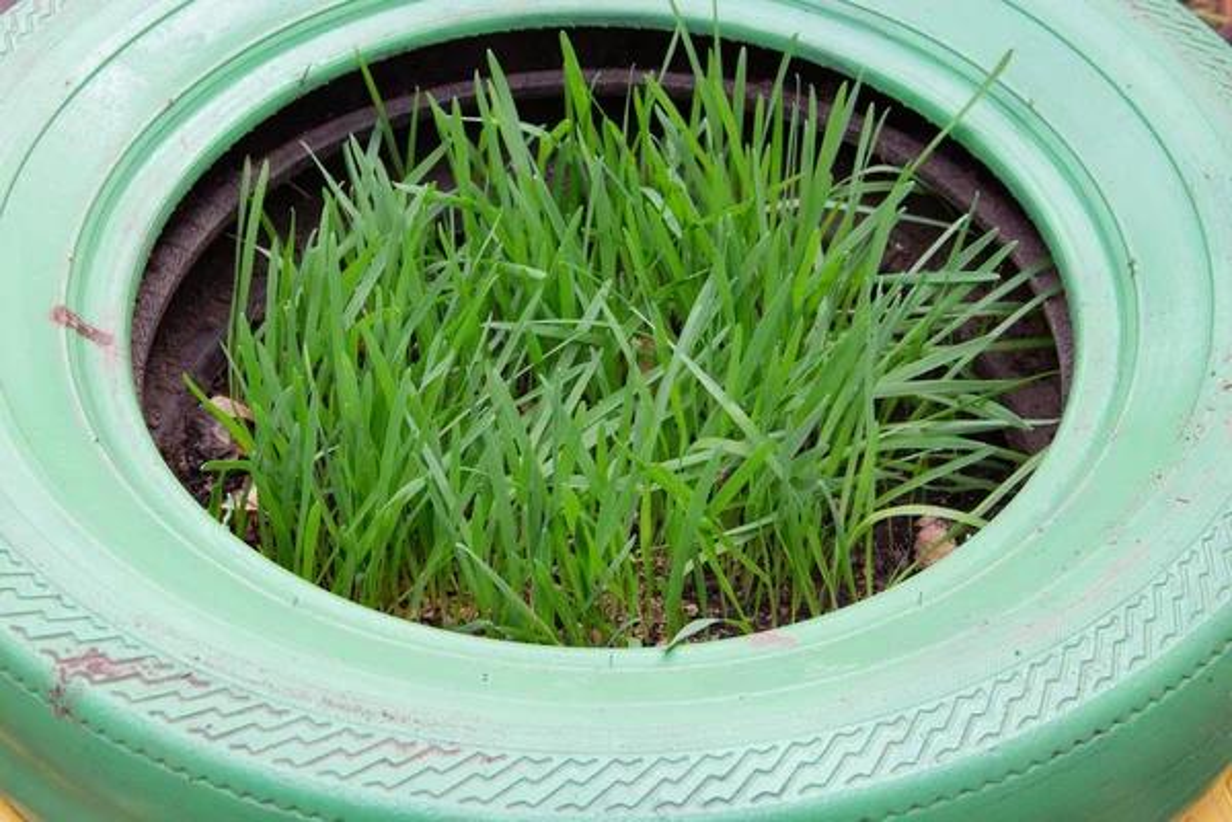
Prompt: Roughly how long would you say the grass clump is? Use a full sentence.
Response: Physically, the grass clump is about 13.0 inches in length.

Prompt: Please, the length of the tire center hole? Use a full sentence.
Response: Lengthwise, the tire center hole comes in at around 14.8 inches.

